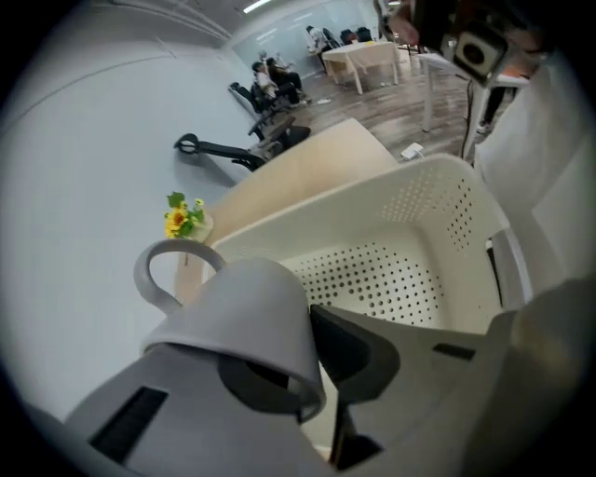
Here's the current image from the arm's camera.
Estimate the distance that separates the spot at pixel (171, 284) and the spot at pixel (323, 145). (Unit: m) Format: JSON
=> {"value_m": 0.843}
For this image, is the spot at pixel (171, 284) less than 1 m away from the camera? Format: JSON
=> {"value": true}
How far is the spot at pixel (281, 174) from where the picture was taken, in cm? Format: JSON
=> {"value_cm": 39.3}
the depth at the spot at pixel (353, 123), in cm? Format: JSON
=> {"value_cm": 34.0}
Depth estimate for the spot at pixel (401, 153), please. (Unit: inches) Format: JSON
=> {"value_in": 36.7}
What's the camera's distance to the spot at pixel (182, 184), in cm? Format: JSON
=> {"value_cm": 73.2}
